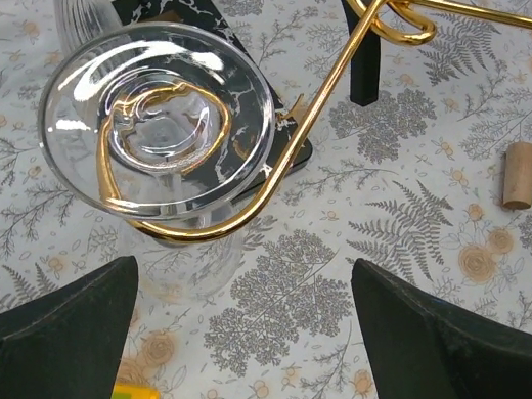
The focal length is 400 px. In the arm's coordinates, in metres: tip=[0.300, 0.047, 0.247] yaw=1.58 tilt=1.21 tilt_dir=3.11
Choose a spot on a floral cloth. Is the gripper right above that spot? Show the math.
Floral cloth: pixel (260, 372)
Where the gripper would land: (220, 321)
Offset right in the picture ≈ 0.037 m
Offset up in the picture ≈ -0.043 m
Picture right, in the arm's axes = (cos(yaw), sin(yaw)) = (cos(1.58), sin(1.58)) = (-0.009, 1.000)
Picture up, in the arm's axes = (-sin(yaw), cos(yaw)) = (-1.000, -0.009)
Move = offset right × picture right + offset up × picture up = 0.037 × (-0.009, 1.000) + (-0.043) × (-1.000, -0.009) = (0.043, 0.037) m
New position = tip + move = (0.300, 0.047) + (0.043, 0.037) = (0.343, 0.084) m
Distance to move = √(0.043² + 0.037²) = 0.057 m
Lined up (within 0.02 m)? 0.057 ≥ 0.02, so no
